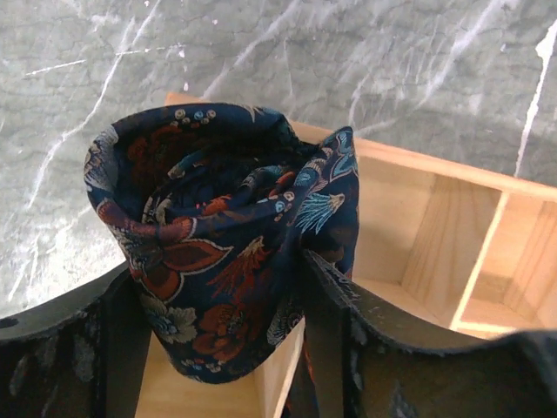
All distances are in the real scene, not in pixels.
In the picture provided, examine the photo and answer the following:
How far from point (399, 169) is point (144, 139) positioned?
6.17 inches

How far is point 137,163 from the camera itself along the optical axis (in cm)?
11.1

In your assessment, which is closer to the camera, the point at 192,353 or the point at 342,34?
the point at 192,353

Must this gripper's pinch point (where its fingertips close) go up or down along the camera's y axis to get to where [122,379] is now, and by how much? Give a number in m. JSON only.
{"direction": "down", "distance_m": 0.029}

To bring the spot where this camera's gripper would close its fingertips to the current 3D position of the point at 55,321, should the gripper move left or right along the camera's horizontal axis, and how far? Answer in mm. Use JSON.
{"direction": "left", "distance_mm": 26}

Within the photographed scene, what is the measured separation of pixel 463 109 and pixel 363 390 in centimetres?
19.4

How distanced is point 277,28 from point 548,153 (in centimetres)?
18.0

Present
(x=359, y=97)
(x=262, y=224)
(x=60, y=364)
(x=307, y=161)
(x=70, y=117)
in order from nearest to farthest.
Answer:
(x=60, y=364), (x=262, y=224), (x=307, y=161), (x=70, y=117), (x=359, y=97)

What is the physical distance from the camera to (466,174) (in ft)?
0.557

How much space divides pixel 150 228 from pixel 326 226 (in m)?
0.062

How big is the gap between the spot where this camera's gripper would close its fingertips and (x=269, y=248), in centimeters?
4.4

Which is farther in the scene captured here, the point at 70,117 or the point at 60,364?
the point at 70,117

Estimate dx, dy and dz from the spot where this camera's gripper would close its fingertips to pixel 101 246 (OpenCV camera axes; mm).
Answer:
(-78, 2, 51)

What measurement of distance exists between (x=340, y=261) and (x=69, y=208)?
14.5cm

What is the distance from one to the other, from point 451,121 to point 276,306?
16.1 cm

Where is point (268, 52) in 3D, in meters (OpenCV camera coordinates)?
(-0.005, -0.080, 0.192)

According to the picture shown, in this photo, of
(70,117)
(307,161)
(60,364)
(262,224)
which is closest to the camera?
(60,364)

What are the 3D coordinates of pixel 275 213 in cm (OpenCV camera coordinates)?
(-0.1, 0.1, 10.2)

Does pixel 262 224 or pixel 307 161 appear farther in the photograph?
pixel 307 161

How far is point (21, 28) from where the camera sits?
0.167 m

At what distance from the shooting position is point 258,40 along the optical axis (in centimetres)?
19.0

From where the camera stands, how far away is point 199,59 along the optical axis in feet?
0.612

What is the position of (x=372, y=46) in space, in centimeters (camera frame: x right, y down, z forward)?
(4.9, -8.5, 20.2)

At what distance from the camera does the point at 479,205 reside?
7.42 inches

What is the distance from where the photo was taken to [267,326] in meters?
0.124

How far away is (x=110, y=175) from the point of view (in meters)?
0.101

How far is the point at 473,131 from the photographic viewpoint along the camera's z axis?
0.226 m
